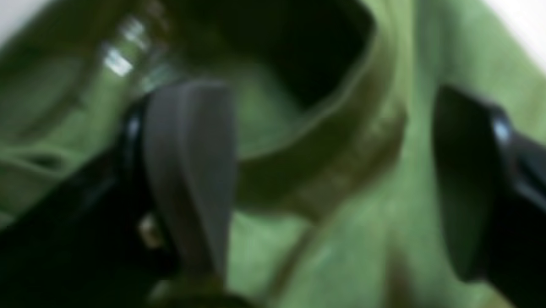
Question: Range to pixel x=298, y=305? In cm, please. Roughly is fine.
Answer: 16

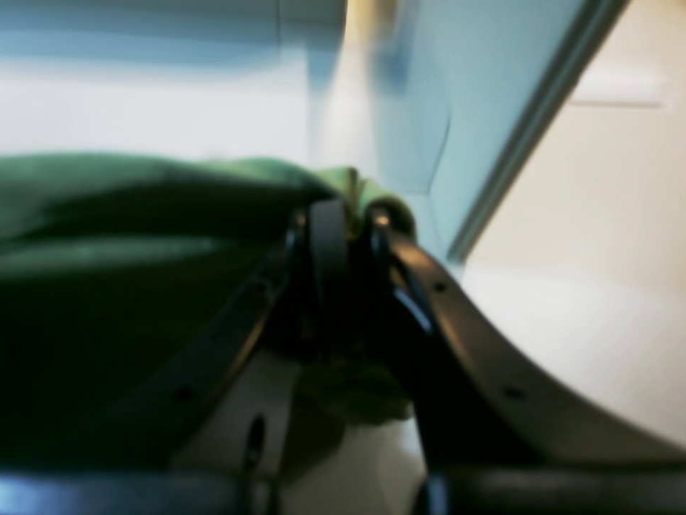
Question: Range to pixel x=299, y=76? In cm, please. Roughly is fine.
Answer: 56

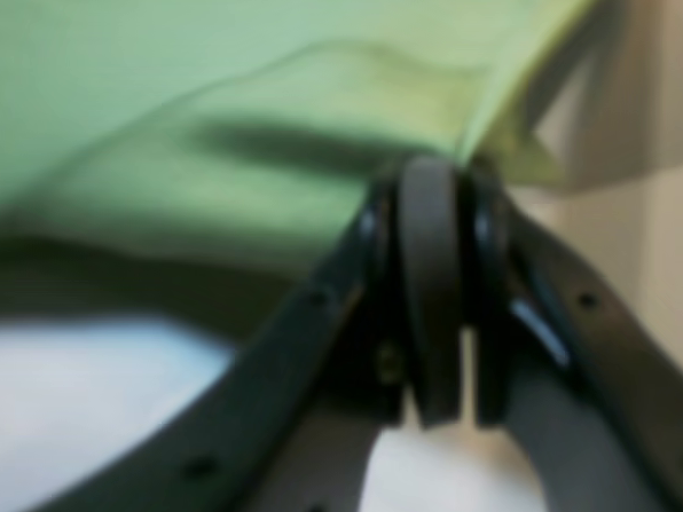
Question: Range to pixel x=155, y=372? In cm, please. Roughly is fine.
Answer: 23

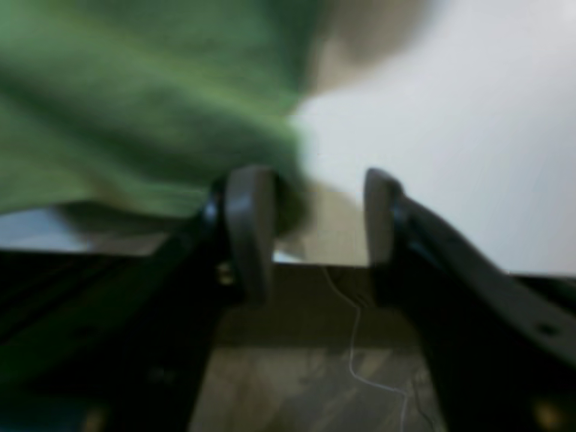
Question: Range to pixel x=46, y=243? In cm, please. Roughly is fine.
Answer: 14

